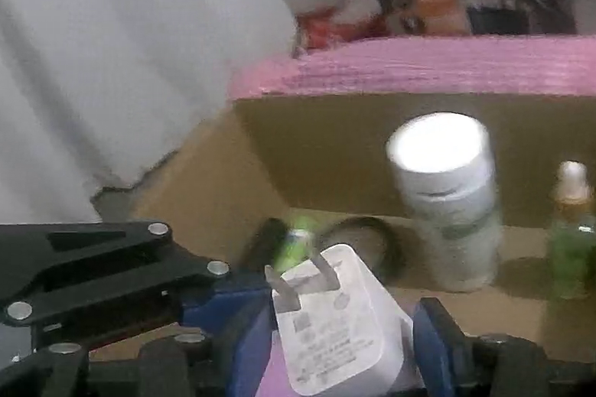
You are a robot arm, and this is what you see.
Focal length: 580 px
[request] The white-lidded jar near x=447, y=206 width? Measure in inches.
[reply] ~2.0 in
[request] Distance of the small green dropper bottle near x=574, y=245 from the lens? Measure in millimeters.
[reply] ~303 mm
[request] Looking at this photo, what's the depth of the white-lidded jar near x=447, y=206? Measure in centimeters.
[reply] ~31.3 cm
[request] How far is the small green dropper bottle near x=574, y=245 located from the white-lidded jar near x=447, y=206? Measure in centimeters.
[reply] ~7.6 cm
